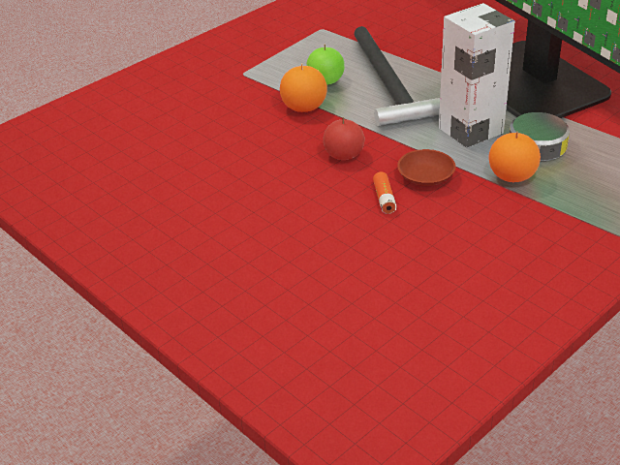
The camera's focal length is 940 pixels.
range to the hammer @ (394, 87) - 5 ft
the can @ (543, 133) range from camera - 4 ft
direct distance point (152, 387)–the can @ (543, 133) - 4 ft
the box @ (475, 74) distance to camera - 4 ft
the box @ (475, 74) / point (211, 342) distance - 2 ft
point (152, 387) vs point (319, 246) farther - point (152, 387)
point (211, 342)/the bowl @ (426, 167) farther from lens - the bowl @ (426, 167)
